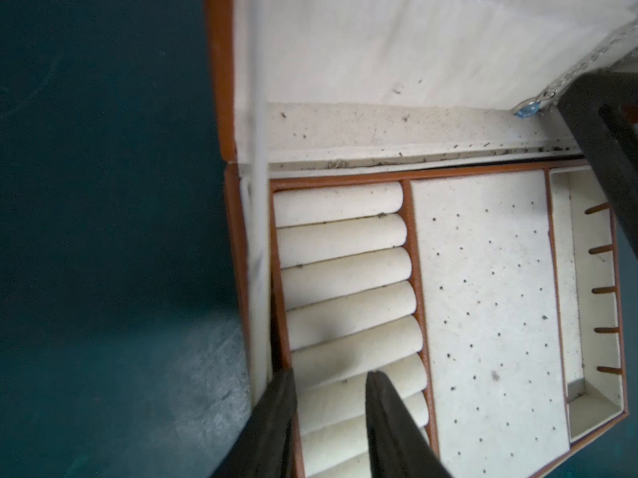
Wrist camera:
The spot at [601, 72] has a depth from the camera of 110 millimeters.
For the spot at [285, 242] versus the spot at [18, 436], the deeper object is the spot at [18, 436].
The camera sees the spot at [619, 460] at a depth of 285 millimeters.
In this image, the depth of the spot at [58, 103] is roughly 123 millimeters.
The distance from the camera to the spot at [535, 148] is 140 millimeters.
In camera coordinates, the spot at [100, 351] has a depth of 132 millimeters.
